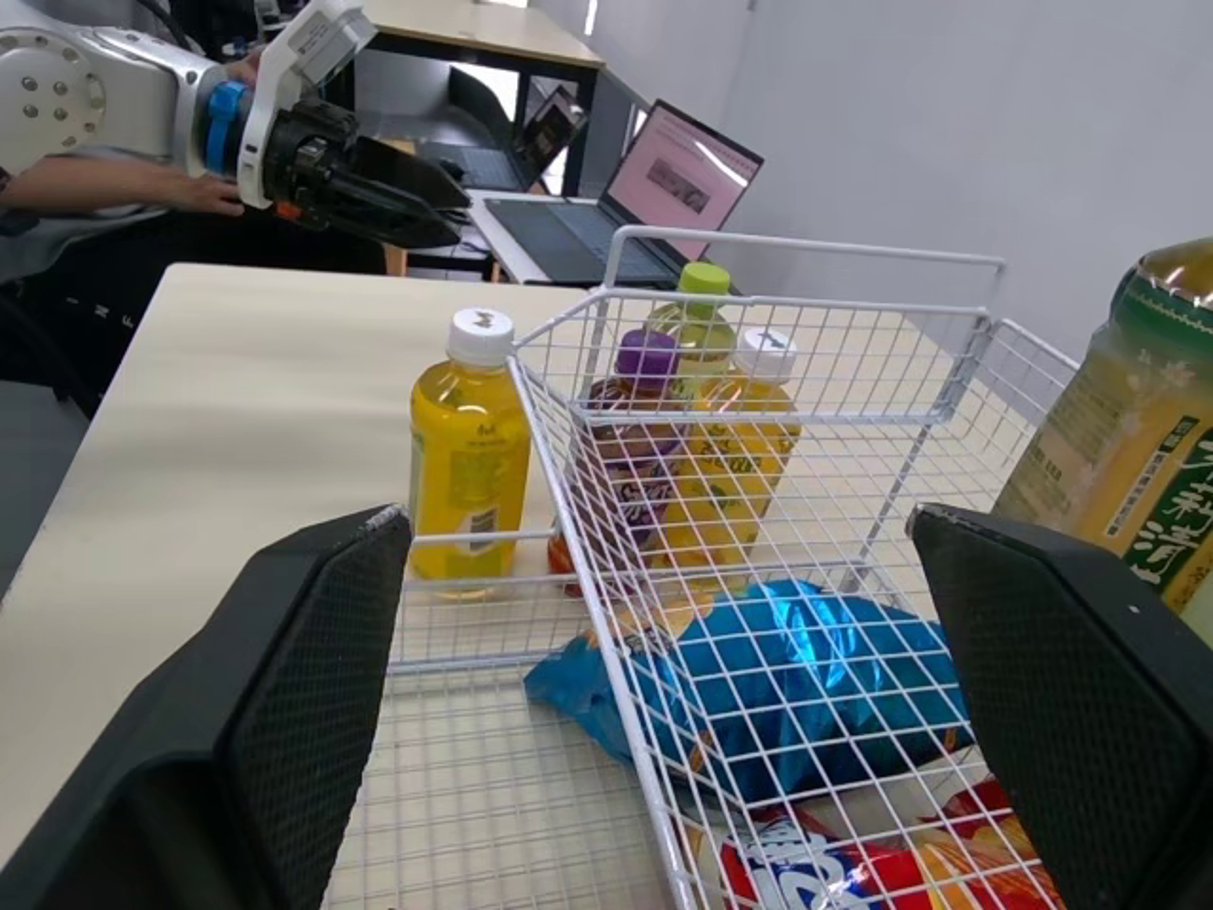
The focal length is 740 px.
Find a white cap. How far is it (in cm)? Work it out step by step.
Location: (482, 332)
Endpoints: (480, 309), (480, 366)
Size in pixels = 366 − 309 = 57 px
Real size ≈ 2.6 cm
Distance = focal length × real size ÷ size in pixels = 740 × 2.6 ÷ 57 = 33.8 cm
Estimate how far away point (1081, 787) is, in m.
0.069
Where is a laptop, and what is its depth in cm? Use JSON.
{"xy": [685, 175], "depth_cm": 116.3}
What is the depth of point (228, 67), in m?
0.367
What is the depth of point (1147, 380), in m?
0.165
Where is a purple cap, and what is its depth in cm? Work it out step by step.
Location: (647, 361)
Endpoints: (620, 353), (675, 366)
Size in pixels = √((675 − 620)² + (366 − 353)²) = 57 px
Real size ≈ 2.4 cm
Distance = focal length × real size ÷ size in pixels = 740 × 2.4 ÷ 57 = 31.2 cm
